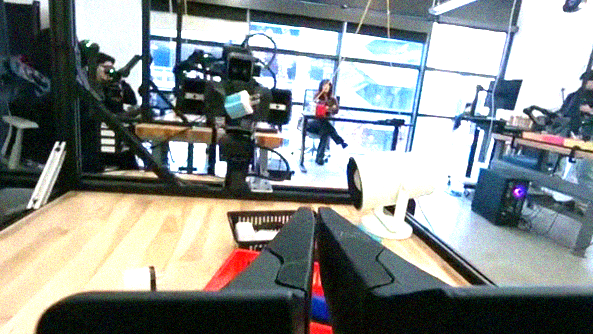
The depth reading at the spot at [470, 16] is 14.6 feet.
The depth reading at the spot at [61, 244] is 1.6 feet.
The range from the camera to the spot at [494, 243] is 8.6 feet.
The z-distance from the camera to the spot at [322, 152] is 13.3 feet.
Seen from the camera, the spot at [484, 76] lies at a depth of 15.1 feet.
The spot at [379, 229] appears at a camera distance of 2.1 feet.
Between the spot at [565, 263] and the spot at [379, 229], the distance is 8.5 feet.
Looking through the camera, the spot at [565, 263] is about 7.9 feet away.
